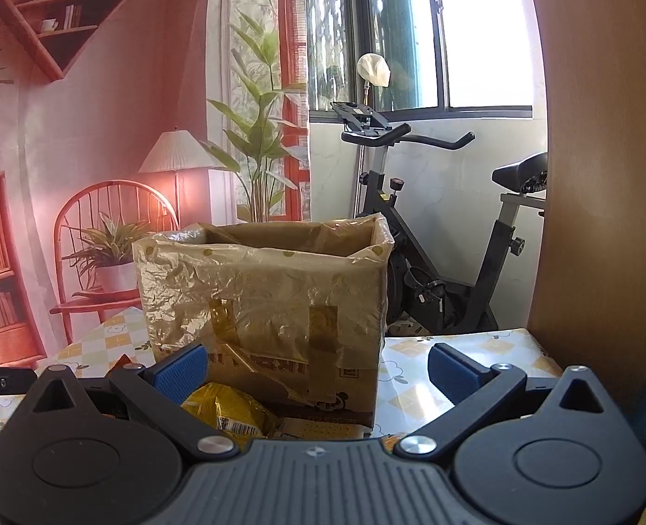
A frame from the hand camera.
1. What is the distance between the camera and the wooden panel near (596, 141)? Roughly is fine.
39 cm
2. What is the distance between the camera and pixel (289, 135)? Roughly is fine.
115 cm
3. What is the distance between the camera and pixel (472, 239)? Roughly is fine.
132 cm
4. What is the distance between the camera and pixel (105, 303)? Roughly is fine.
90 cm
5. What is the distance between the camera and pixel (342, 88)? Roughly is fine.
177 cm
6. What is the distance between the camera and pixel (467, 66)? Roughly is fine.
124 cm
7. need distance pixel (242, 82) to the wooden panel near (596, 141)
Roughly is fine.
101 cm
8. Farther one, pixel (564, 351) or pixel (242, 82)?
pixel (242, 82)
